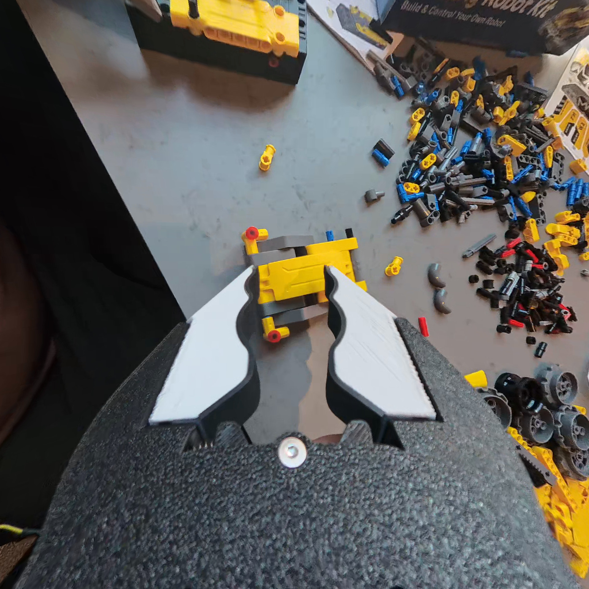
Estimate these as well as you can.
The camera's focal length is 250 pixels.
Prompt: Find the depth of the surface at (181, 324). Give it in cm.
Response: 9.3 cm.

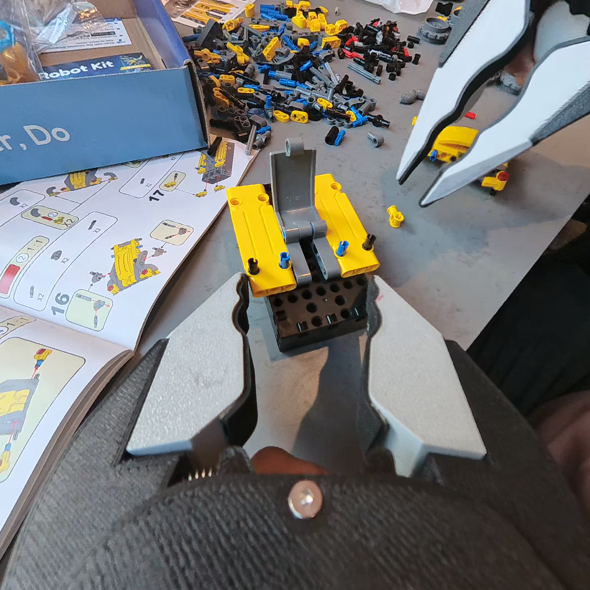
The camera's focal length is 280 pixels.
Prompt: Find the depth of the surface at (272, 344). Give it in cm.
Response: 16.1 cm.

